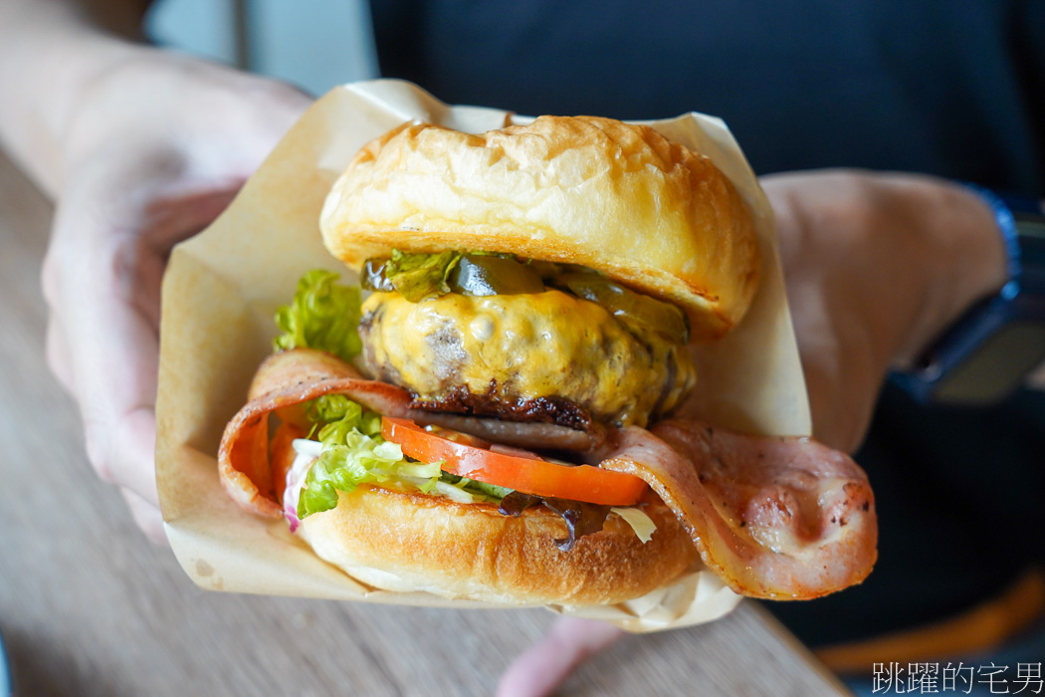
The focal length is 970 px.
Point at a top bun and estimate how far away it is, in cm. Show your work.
Location: (556, 207)
Edges: (342, 175), (756, 241)
Apparent size = √((756 − 342)² + (241 − 175)²) = 419 px
Actual size ≈ 10.0 cm
Distance = focal length × actual size ÷ apparent size = 970 × 10.0 ÷ 419 = 23.2 cm
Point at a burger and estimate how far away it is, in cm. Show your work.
Location: (531, 378)
Edges: (297, 295), (872, 504)
Apparent size = √((872 − 297)² + (504 − 295)²) = 612 px
Actual size ≈ 15.2 cm
Distance = focal length × actual size ÷ apparent size = 970 × 15.2 ÷ 612 = 24.1 cm
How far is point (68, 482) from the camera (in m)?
0.328
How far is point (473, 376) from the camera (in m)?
0.242
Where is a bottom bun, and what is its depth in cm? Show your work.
Location: (493, 549)
Edges: (298, 530), (690, 565)
Apparent size = √((690 − 298)² + (565 − 530)²) = 394 px
Actual size ≈ 9.6 cm
Distance = focal length × actual size ÷ apparent size = 970 × 9.6 ÷ 394 = 23.6 cm
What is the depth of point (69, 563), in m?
0.305
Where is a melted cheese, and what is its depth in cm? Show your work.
Location: (523, 353)
Edges: (360, 329), (693, 375)
Apparent size = √((693 − 360)² + (375 − 329)²) = 336 px
Actual size ≈ 8.4 cm
Distance = focal length × actual size ÷ apparent size = 970 × 8.4 ÷ 336 = 24.2 cm
